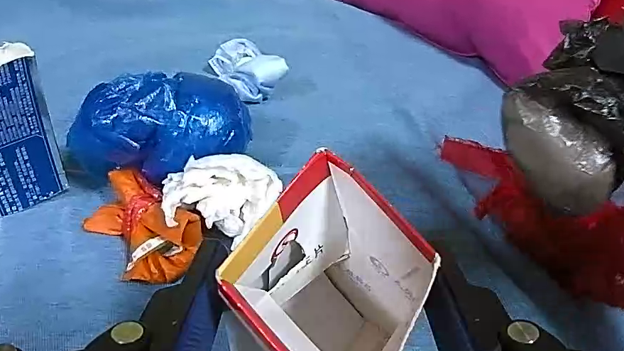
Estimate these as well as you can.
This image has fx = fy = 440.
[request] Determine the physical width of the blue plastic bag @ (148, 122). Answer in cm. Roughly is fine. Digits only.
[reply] 6
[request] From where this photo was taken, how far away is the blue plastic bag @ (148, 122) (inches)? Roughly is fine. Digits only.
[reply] 8
